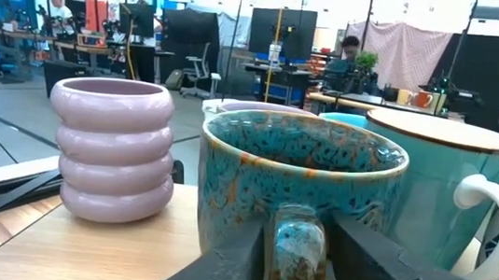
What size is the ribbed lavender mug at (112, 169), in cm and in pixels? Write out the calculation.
Actual size ≈ 12.3 cm
Edges: (112, 78), (112, 222)
Size in the image = 222 - 78 = 144 px
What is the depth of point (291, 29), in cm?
273.1
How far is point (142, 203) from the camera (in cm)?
24.7
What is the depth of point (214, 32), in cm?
493.9
